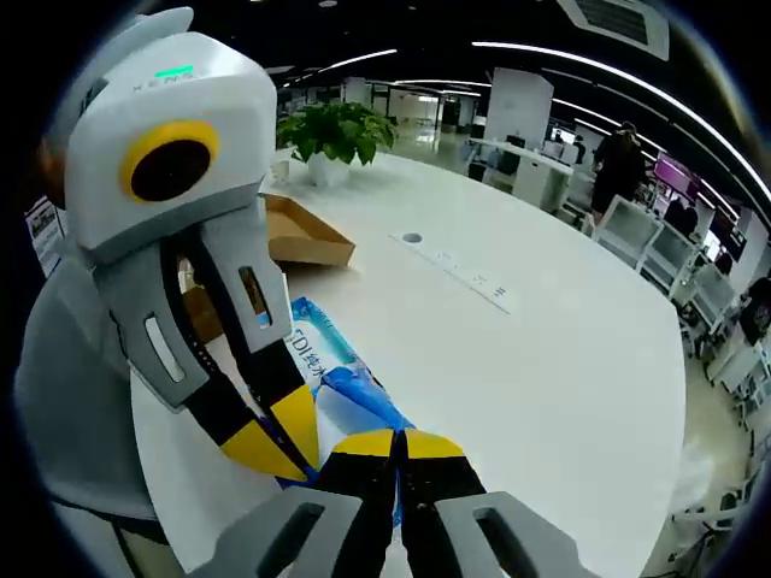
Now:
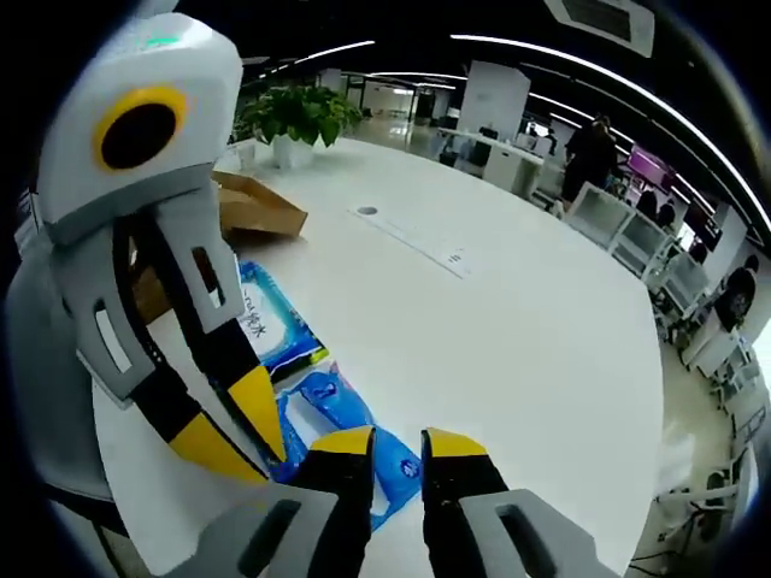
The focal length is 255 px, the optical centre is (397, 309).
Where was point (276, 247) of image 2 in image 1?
[326, 277]
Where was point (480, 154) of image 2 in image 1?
[508, 163]
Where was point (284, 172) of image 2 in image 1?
[321, 190]
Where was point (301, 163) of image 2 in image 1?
[338, 181]
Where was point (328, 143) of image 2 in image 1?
[364, 162]
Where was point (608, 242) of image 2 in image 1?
[638, 256]
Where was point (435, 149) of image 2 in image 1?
[464, 159]
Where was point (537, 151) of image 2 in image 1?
[565, 159]
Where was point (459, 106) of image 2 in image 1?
[485, 114]
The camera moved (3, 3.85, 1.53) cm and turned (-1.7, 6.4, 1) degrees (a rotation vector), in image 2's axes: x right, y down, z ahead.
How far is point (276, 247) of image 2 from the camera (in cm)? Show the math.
Same point in image 1: (326, 277)
Lens distortion: too large to triangulate
Estimated depth ~ 37.4 cm
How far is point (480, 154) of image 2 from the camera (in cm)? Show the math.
Same point in image 1: (508, 163)
Lens distortion: too large to triangulate
Estimated depth ~ 387.6 cm
